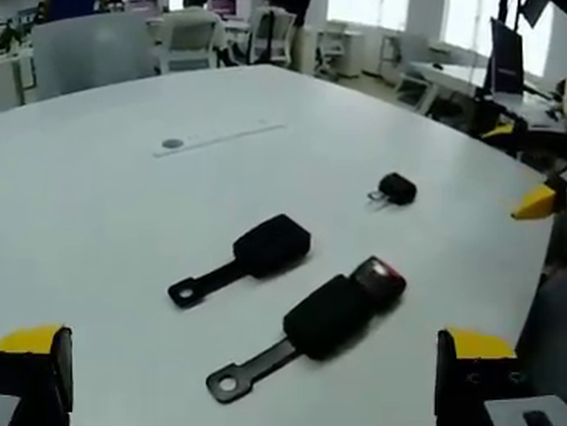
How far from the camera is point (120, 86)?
910mm

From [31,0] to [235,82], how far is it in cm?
648.9

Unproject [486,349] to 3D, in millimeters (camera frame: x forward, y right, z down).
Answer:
(85, 67, 46)

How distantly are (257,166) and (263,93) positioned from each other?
47.2 cm

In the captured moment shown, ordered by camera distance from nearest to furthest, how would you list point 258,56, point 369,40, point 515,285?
1. point 515,285
2. point 258,56
3. point 369,40

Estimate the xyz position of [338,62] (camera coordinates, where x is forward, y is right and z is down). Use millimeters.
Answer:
(4200, 822, -2096)

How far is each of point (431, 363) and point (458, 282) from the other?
0.126 meters

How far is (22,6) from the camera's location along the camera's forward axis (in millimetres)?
3736

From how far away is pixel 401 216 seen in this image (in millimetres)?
446

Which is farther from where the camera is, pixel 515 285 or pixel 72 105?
pixel 72 105

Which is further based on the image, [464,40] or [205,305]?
[464,40]

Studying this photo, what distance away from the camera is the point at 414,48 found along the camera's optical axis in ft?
9.003

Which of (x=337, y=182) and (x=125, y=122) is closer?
(x=337, y=182)

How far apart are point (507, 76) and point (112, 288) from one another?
1.110m

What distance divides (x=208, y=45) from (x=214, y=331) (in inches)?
102.57

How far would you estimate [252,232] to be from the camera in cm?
34.7

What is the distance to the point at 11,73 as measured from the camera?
177.6 cm

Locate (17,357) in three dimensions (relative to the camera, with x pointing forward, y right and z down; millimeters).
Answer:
(66, -76, 47)

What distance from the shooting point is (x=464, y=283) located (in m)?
0.341

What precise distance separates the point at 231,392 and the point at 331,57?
4.517 metres

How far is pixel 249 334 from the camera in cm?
27.4

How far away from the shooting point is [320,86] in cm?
104.0

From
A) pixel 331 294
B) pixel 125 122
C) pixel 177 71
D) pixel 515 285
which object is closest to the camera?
pixel 331 294
